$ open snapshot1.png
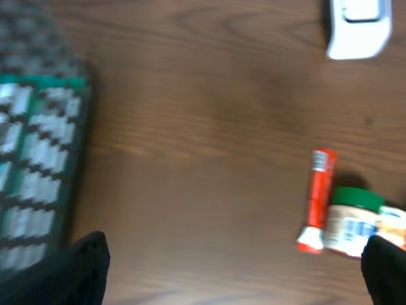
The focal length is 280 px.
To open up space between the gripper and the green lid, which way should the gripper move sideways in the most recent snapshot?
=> Left
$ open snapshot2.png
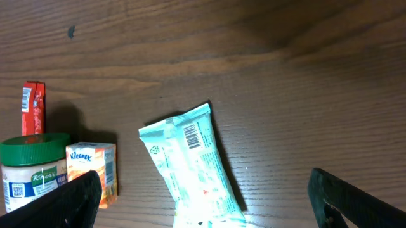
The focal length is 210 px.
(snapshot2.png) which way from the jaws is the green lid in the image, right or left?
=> Left
